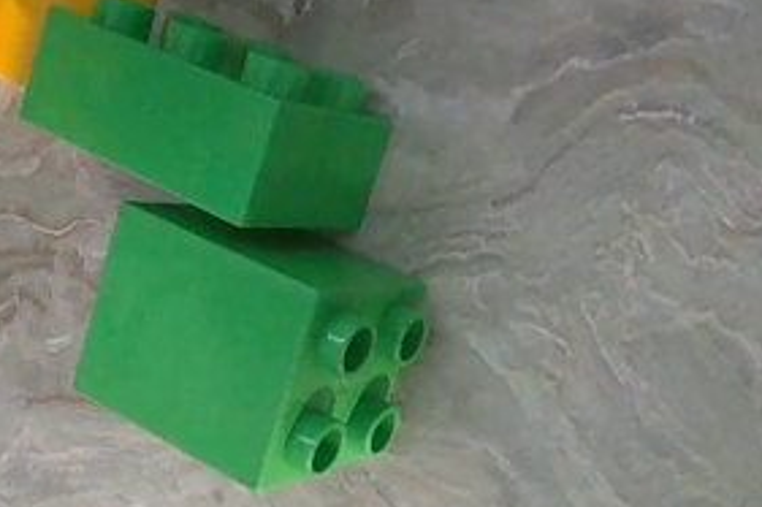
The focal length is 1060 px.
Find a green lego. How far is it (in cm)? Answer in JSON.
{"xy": [253, 345], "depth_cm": 15.2}
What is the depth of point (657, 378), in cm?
16.0
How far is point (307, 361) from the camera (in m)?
0.151
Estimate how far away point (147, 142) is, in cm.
15.9
